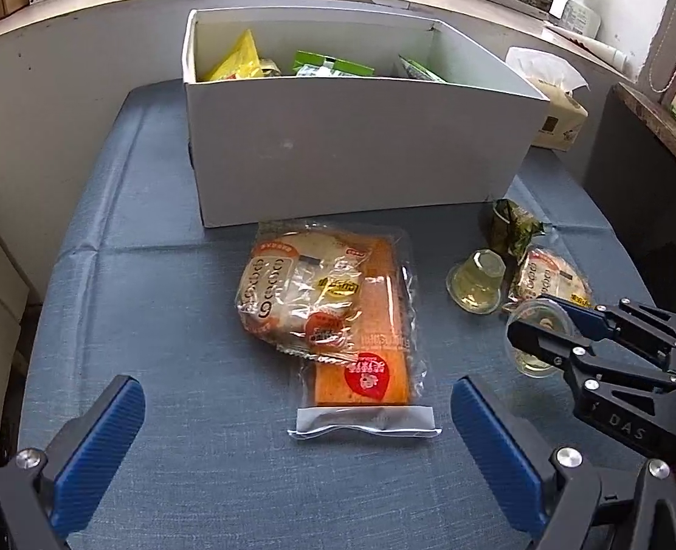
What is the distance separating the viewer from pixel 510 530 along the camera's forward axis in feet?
0.56

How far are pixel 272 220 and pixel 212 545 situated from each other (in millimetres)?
227

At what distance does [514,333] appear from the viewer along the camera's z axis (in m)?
0.20

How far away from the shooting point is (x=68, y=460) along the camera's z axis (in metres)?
0.06

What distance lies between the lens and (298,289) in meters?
0.21

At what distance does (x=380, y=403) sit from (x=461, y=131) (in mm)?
202

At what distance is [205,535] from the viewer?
5.87 inches

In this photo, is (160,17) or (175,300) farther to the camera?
(160,17)

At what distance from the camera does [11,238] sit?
21.30 inches

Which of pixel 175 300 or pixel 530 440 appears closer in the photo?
pixel 530 440

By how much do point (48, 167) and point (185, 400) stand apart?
1.720 ft

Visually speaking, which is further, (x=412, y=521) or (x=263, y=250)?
(x=263, y=250)

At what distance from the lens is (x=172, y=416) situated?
18.4cm

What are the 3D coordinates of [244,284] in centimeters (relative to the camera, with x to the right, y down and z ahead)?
(-5.7, 0.6, 22.6)

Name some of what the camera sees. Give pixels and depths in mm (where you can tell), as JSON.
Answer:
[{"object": "dark cabinet", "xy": [630, 190]}, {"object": "white box", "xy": [356, 141], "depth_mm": 243}, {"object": "cracker pack", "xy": [368, 336], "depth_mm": 221}]

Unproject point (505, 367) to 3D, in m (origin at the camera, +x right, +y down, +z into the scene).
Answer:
(0.118, 0.064, 0.238)

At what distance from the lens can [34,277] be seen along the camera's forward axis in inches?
25.37

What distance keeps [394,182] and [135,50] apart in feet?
1.25
